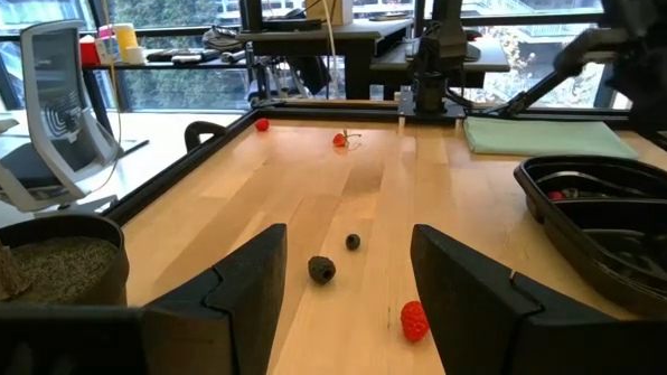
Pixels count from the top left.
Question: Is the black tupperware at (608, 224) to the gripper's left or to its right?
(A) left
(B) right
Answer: (B)

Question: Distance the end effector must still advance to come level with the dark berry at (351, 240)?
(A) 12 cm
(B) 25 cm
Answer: (B)

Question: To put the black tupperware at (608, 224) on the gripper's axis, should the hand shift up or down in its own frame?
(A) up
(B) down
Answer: (B)

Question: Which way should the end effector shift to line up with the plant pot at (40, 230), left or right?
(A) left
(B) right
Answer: (A)

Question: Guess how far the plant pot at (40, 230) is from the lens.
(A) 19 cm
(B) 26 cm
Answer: (B)

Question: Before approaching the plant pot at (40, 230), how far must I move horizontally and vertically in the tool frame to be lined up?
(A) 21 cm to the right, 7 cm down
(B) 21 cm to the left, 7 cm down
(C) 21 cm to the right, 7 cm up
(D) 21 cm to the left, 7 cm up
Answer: (B)

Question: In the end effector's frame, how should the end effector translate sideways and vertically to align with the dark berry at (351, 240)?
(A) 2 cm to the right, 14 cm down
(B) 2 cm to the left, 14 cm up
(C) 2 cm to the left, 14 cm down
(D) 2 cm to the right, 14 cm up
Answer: (A)

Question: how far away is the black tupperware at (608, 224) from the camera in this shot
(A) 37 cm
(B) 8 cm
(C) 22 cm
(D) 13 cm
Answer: (A)

